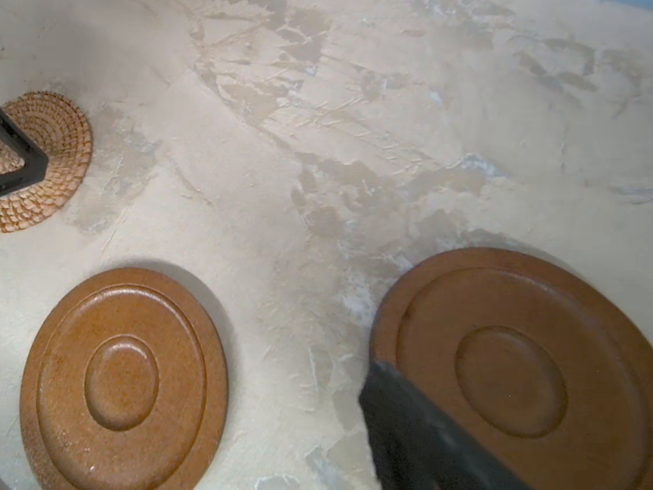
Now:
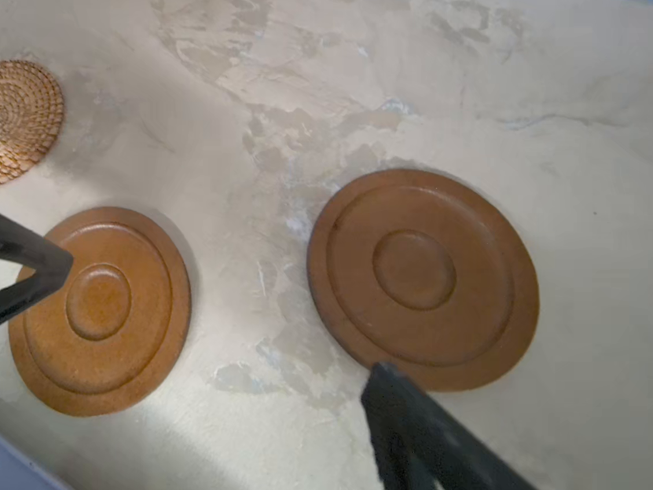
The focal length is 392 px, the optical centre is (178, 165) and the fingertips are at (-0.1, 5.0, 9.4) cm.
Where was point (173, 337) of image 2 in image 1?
[207, 439]
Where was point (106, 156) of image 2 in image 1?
[135, 205]
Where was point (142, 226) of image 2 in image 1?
[173, 294]
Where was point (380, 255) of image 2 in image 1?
[465, 357]
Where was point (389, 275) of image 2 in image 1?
[476, 384]
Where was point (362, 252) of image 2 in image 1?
[441, 350]
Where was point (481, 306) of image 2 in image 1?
[606, 441]
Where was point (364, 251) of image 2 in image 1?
[444, 350]
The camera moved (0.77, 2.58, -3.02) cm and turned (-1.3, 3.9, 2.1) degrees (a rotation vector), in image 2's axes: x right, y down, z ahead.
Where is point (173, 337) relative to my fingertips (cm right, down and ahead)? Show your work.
Match in image 1: (207, 439)
Lens distortion: small
Corrected for the turn = (207, 439) rotated by (1.3, -3.9, -2.1) degrees = (190, 424)
Shift in y = 424 - 337 = 87 px
Pixels from centre = 424 - 165 = 259 px
Depth = (focal length * move down - pixels from centre * move ahead) / shift = (392 * 2.58 - 259 * (-3.02)) / 87 = (1011.36 - (-782.18)) / 87 = 1793.54 / 87 = 20.6 cm
Right of the camera: about -0.2 cm
Down from the camera: about 8.5 cm
From the fingertips = (right, down, depth) - fingertips = (-0.2, 8.5, 20.6) - (-0.1, 5.0, 9.4) = (-0.1, 3.5, 11.2) cm
Is that point where the fingertips would close? no
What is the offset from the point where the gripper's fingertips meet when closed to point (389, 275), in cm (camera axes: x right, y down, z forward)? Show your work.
Match in image 1: (476, 384)
Lens distortion: small
Corrected for the turn = (476, 384) rotated by (1.3, -3.9, -2.1) degrees = (440, 353)
Shift in y = 353 - 275 = 78 px
Pixels from centre = 353 - 165 = 188 px
Depth = (focal length * move down - pixels from centre * move ahead) / shift = (392 * 2.58 - 188 * (-3.02)) / 78 = (1011.36 - (-567.76)) / 78 = 1579.12 / 78 = 20.2 cm
Right of the camera: about 10.8 cm
Down from the camera: about 5.3 cm
From the fingertips = (right, down, depth) - fingertips = (10.8, 5.3, 20.2) - (-0.1, 5.0, 9.4) = (10.9, 0.3, 10.8) cm
Is that point where the fingertips would close? no
